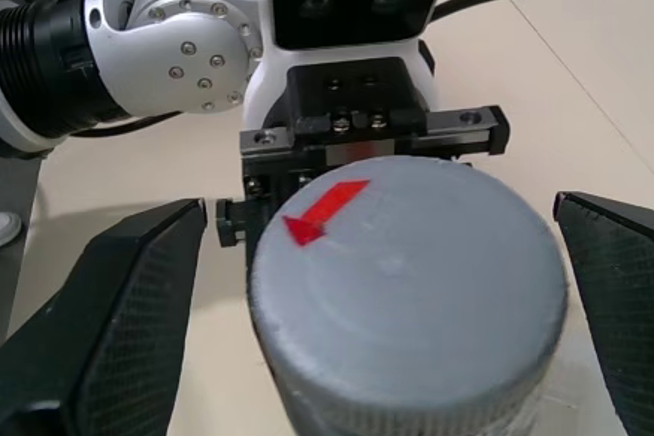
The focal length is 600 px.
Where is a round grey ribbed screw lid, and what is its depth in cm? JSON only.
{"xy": [411, 321], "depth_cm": 7.4}
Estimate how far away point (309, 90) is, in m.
0.163
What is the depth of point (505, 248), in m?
0.085
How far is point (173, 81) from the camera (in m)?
0.234
